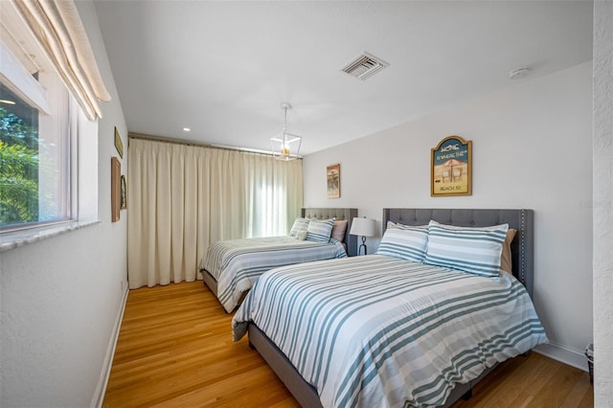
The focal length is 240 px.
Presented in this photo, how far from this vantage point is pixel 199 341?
2312mm

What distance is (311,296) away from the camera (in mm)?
1578

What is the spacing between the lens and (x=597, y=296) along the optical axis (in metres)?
0.77

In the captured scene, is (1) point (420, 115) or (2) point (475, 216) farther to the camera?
(1) point (420, 115)

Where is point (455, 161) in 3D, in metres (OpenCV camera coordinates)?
(1.70, -0.49, 2.73)

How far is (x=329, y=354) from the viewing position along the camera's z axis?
128cm

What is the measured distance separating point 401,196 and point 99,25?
3.35m

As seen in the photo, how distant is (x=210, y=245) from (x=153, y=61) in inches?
112

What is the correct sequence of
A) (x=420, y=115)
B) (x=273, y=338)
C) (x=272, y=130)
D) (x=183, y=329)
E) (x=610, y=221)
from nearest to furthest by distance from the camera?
(x=610, y=221) → (x=273, y=338) → (x=183, y=329) → (x=420, y=115) → (x=272, y=130)

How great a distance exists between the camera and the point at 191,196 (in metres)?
4.23

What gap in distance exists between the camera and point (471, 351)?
1.50 metres

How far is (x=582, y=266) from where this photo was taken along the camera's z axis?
1940 millimetres

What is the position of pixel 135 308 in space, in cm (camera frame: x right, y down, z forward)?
(-216, 132, 303)

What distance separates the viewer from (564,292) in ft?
6.65

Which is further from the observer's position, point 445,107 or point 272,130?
point 272,130

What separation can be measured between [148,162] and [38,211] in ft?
10.9

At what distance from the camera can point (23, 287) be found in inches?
25.6

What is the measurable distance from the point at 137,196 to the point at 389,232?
12.5 ft

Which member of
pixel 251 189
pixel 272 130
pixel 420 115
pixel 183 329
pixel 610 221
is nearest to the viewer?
pixel 610 221

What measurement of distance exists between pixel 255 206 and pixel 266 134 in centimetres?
164

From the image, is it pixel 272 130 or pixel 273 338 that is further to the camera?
pixel 272 130

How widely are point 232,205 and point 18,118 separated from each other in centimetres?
386

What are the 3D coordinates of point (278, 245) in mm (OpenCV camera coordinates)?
(-409, 603, 3473)
